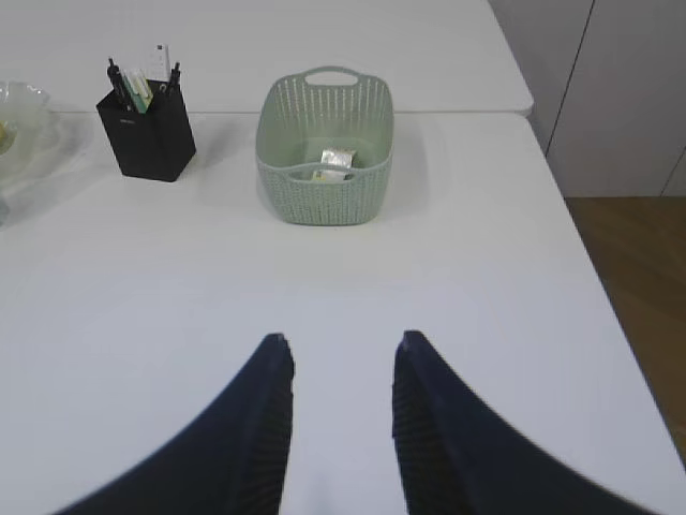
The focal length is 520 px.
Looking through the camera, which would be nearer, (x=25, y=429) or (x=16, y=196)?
(x=25, y=429)

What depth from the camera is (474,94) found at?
2.673 ft

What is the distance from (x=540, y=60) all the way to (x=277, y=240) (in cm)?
106.4

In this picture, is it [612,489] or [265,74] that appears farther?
[265,74]

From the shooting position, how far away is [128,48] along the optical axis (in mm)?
948

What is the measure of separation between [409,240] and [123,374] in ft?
1.051

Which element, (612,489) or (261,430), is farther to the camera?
(612,489)

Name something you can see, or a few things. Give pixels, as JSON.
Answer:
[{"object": "basket", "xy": [327, 161]}]

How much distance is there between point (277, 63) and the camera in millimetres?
902

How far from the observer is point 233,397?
3.48 inches

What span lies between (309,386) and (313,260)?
153mm

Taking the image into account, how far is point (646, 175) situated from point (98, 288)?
1629 mm

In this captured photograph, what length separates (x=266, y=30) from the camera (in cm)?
99.6

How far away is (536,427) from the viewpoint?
43.9cm

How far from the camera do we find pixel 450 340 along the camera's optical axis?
1.640 ft

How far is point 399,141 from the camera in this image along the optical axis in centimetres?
73.5

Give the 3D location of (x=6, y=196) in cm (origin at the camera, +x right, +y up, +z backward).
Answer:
(-42.0, 5.0, -65.8)

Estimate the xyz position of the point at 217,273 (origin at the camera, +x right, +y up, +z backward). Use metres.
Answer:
(-0.138, -0.039, -0.565)
